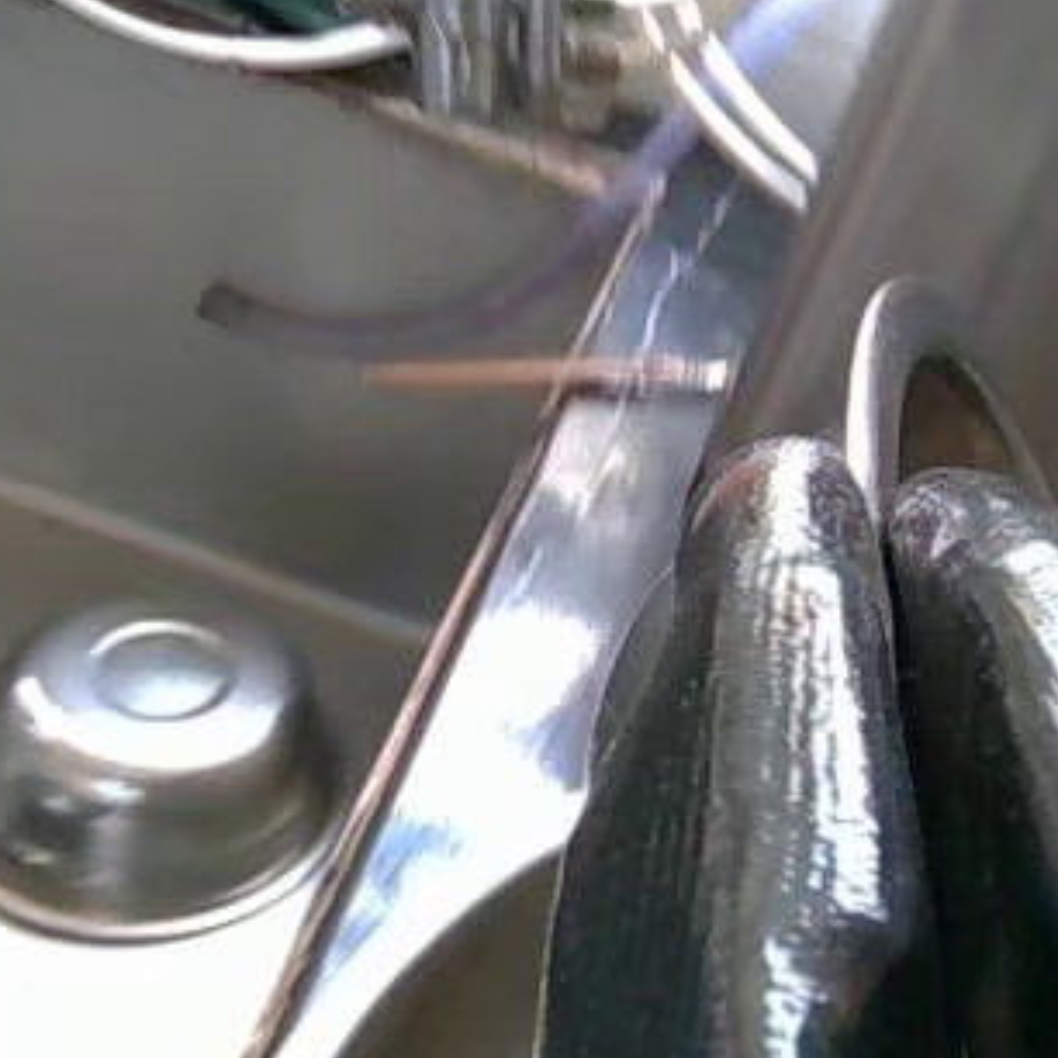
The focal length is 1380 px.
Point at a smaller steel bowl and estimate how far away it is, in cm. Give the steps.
Position in the image: (140, 783)
Opposite edges: (112, 937), (155, 607)
Apparent span = √((155 − 112)² + (937 − 607)²) = 333 px
Actual span ≈ 11.5 cm
Depth = focal length × actual span ÷ apparent span = 1380 × 11.5 ÷ 333 = 47.7 cm
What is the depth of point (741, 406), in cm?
32.1
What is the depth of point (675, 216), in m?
0.464
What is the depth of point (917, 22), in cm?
27.2
